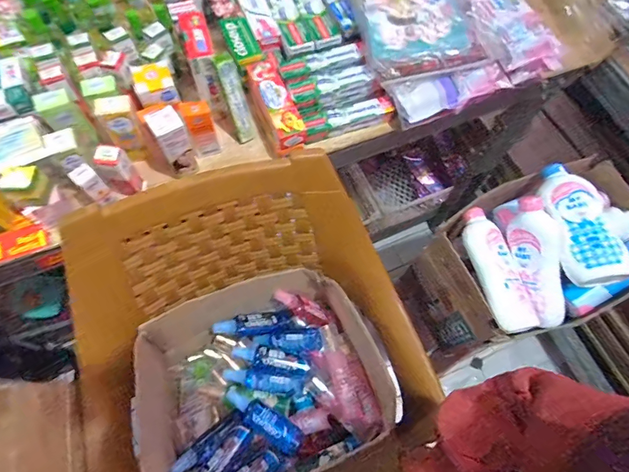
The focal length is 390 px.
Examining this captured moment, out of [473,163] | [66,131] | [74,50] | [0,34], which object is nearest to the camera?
[66,131]

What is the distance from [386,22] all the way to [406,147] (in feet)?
2.363

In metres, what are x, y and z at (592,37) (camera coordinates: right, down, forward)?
(0.563, -0.402, 0.787)

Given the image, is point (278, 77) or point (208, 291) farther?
point (208, 291)

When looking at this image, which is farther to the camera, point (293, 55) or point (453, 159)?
point (453, 159)

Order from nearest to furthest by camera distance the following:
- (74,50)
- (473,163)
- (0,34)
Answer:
(74,50) < (0,34) < (473,163)

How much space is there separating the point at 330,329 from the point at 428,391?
0.204m

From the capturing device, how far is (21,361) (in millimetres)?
1011

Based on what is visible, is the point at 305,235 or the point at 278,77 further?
the point at 305,235

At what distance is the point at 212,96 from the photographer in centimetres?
61.9

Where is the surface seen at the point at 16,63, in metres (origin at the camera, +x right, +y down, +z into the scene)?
(-0.435, -0.252, 0.568)

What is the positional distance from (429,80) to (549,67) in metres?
0.229

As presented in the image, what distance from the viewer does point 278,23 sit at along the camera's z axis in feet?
2.222

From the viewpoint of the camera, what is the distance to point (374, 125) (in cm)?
67.9

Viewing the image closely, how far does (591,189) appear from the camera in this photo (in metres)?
0.653

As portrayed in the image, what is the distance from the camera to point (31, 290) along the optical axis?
105.8 cm

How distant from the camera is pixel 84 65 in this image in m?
0.590

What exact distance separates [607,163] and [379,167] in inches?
28.20

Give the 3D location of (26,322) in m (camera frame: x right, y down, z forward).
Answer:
(-0.769, 0.230, 1.040)

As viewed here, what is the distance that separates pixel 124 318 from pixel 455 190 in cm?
114.8

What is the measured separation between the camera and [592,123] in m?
0.853

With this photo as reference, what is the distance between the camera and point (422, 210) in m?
1.316

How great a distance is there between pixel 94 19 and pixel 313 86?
0.395m
